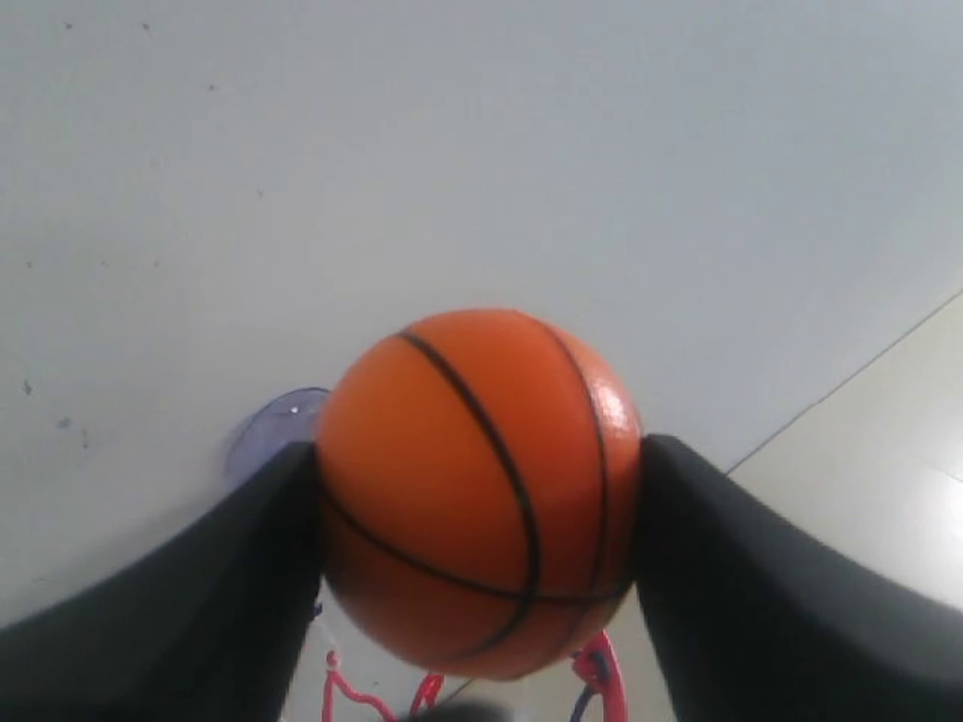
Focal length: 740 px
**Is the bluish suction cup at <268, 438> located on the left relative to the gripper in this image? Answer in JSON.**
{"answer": true}

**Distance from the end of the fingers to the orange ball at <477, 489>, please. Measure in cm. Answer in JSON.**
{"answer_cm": 2}

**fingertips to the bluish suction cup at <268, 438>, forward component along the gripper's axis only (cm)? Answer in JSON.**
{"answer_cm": 8}

